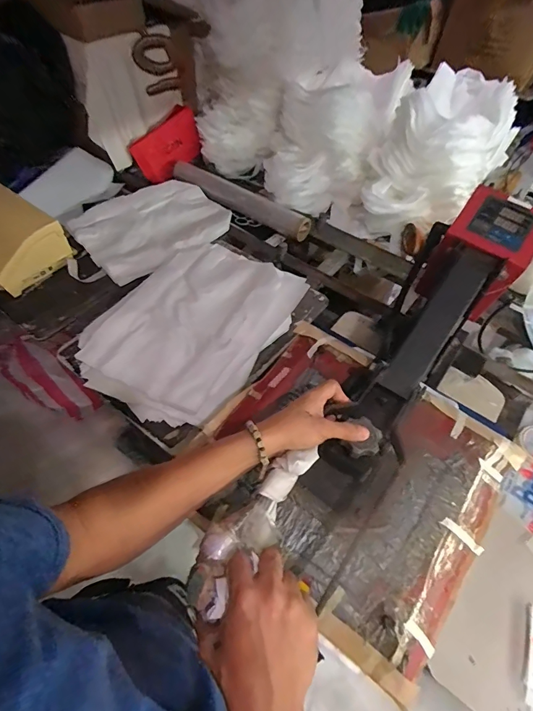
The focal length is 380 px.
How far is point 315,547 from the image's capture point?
1.636 ft

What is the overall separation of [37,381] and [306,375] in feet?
4.108

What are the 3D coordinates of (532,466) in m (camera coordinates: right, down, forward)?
(0.510, 0.213, 0.730)

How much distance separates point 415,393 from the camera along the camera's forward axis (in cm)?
53.3

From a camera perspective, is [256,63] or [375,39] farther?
[375,39]

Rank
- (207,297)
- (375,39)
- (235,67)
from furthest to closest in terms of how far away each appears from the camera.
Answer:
(375,39), (235,67), (207,297)

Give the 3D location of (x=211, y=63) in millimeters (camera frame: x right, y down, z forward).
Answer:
(-161, -846, 1106)

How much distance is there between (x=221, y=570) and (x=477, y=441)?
16.32 inches

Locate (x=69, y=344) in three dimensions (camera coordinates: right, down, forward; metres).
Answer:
(-0.450, -0.025, 0.871)

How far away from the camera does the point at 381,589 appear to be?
47.2cm

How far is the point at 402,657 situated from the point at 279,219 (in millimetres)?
997

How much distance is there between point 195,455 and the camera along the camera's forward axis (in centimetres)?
44.7

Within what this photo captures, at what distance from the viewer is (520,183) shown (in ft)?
3.420

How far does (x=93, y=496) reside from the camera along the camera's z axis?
42.2 centimetres

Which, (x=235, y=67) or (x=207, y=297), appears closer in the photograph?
(x=207, y=297)

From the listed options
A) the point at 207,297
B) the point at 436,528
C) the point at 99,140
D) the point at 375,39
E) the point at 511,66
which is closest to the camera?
the point at 436,528

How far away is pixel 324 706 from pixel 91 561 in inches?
42.31

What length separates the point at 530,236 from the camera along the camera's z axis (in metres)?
0.580

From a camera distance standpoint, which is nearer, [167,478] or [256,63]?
[167,478]

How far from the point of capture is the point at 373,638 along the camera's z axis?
445mm

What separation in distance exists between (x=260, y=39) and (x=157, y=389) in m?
0.890

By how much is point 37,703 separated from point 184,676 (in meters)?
0.210

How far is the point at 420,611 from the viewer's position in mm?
467
